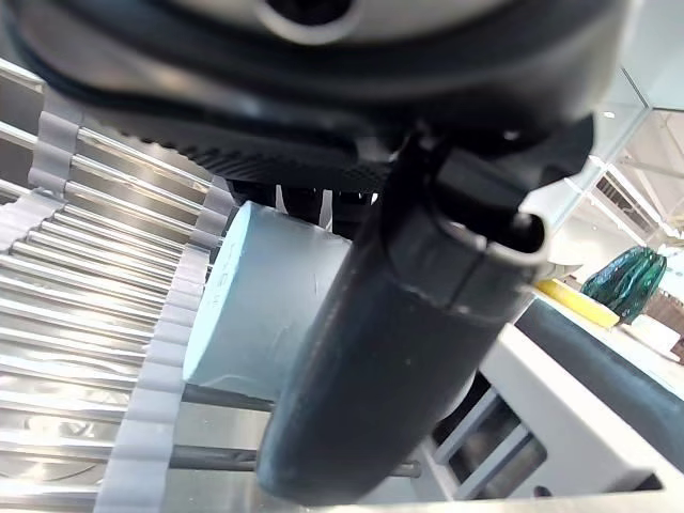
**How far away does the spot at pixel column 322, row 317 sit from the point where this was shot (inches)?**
2.5 in

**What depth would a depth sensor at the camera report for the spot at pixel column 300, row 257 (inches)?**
4.0 in

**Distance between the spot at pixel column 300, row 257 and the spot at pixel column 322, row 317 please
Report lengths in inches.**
1.7 in

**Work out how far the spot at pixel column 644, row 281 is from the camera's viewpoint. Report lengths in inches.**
32.1 in

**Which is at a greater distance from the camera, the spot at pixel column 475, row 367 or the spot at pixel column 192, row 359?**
the spot at pixel column 192, row 359

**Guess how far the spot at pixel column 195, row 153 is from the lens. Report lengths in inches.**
2.5 in

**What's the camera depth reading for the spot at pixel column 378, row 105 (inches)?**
1.8 in

